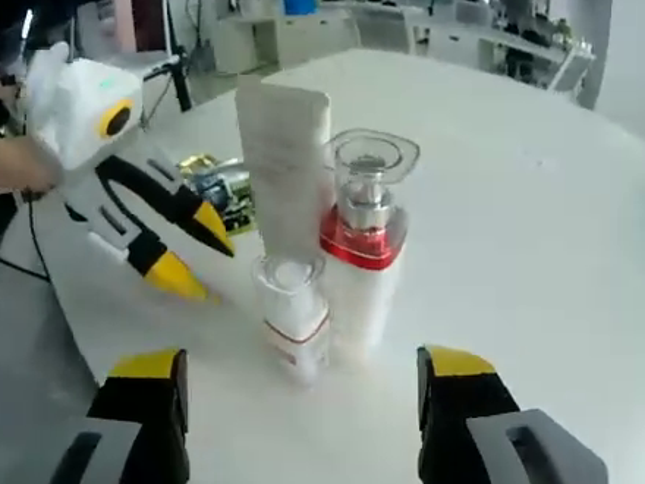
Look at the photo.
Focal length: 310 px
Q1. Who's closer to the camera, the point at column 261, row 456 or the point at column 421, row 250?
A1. The point at column 261, row 456.

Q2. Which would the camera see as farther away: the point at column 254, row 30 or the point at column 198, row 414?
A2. Probably the point at column 254, row 30.

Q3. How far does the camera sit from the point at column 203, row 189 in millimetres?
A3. 390 millimetres, roughly.

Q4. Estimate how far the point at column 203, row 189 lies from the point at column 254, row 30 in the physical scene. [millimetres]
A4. Just about 3534 millimetres.

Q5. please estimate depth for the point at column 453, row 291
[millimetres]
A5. 268 millimetres or so.

